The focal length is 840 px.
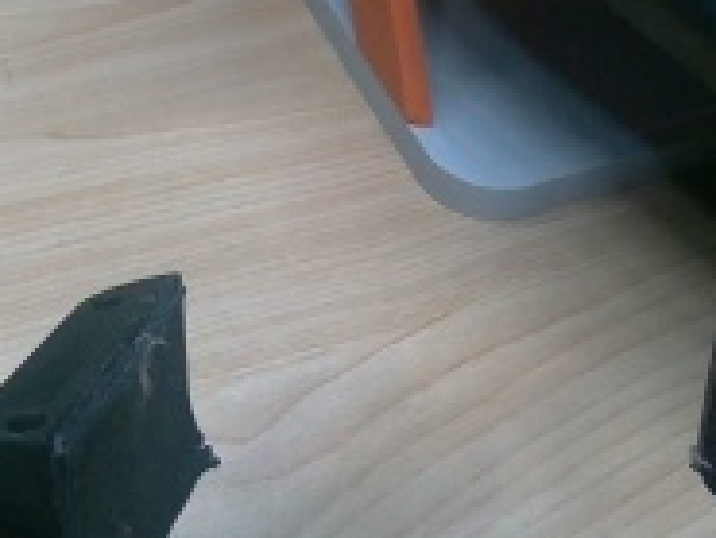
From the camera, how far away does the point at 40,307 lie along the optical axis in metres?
0.202

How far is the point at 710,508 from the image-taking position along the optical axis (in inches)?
7.06

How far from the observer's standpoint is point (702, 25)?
15.3 cm

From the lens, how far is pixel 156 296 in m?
0.096

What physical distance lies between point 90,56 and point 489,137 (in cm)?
12.5

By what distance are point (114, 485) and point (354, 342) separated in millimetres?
125

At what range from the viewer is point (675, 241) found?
8.98 inches

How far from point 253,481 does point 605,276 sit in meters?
0.106

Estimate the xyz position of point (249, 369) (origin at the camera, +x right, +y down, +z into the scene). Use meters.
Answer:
(-0.025, 0.024, 0.195)

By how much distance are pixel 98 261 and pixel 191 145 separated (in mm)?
47

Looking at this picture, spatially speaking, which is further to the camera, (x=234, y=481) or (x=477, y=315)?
(x=477, y=315)

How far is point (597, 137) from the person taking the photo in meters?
0.237

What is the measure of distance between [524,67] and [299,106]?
0.068 meters

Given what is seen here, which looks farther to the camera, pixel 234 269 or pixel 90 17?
pixel 90 17

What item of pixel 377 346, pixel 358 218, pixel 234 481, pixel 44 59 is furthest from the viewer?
pixel 44 59

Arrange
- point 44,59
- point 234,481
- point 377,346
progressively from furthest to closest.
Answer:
point 44,59
point 377,346
point 234,481

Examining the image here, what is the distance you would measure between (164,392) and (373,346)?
112 millimetres

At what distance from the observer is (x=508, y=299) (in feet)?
0.696

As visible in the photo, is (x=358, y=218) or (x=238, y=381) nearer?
(x=238, y=381)

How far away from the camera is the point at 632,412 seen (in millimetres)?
194

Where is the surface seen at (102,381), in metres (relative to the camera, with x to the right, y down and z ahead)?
(-0.024, 0.010, 0.077)

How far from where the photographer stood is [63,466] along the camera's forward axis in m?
0.068

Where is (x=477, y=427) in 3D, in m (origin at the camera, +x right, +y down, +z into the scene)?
(0.027, 0.036, 0.189)
